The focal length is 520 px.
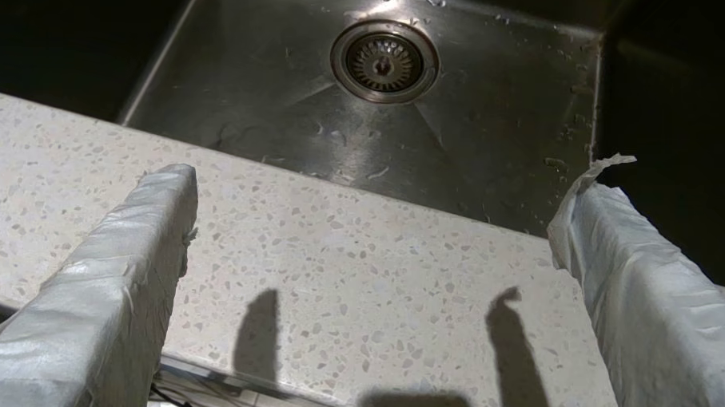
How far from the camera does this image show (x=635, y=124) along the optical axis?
0.482 metres

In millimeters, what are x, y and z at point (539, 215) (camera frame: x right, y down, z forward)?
(170, 12, 509)

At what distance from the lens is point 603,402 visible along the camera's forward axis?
212 mm

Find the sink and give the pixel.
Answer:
(265, 81)

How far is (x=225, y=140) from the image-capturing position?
0.524 meters

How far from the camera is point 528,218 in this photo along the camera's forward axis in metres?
0.506

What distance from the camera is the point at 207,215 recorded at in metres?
0.237

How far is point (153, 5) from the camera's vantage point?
52.9cm

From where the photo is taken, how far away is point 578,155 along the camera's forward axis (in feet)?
1.784

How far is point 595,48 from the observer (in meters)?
0.607

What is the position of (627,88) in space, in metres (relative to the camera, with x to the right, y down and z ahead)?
(0.258, -0.112, 0.520)
